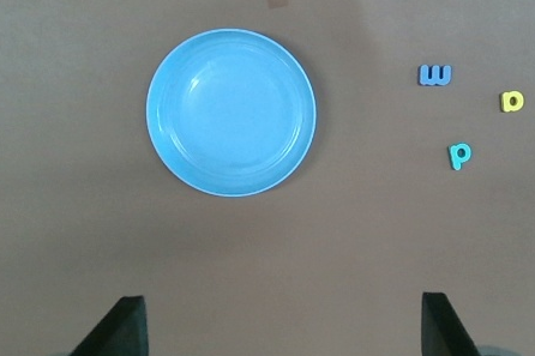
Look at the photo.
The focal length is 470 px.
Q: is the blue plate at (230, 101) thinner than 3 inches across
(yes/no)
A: No
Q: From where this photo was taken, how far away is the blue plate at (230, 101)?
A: 0.560 meters
